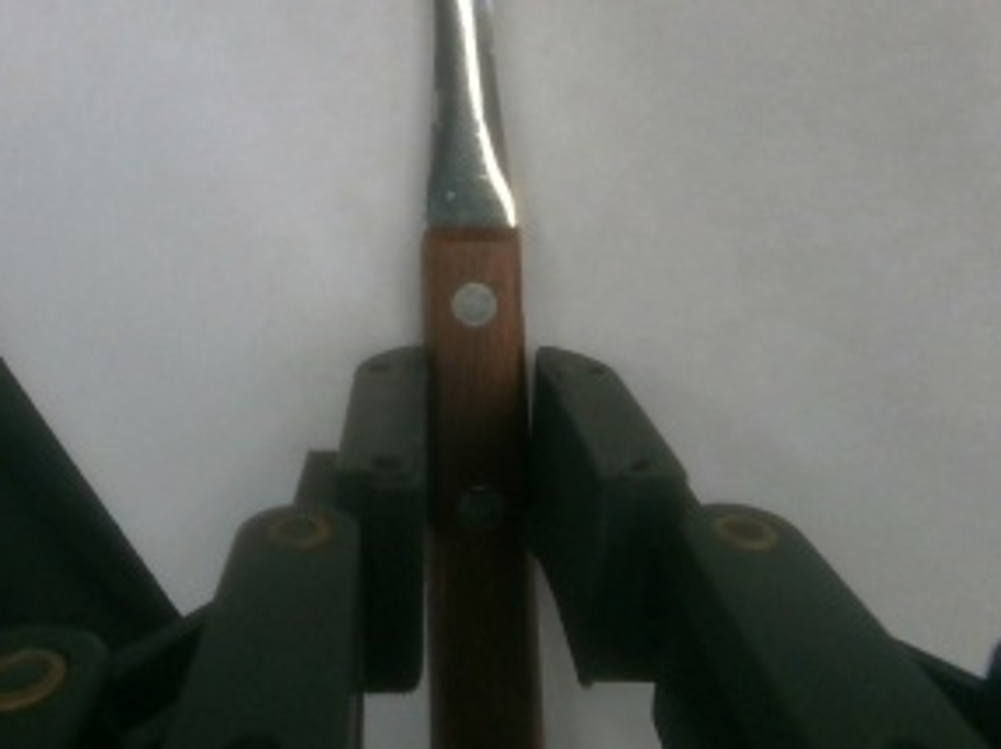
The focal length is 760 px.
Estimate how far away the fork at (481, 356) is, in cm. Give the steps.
Physical size: about 1.1 cm
Edges: (430, 358), (524, 356)
Apparent size = sqrt((524 - 430)^2 + (358 - 356)^2) = 94 px
Distance from the camera = focal length * physical size / apparent size = 760 * 1.1 / 94 = 8.9 cm
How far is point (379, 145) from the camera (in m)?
0.11
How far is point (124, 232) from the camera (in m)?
0.11
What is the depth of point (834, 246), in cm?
10.9
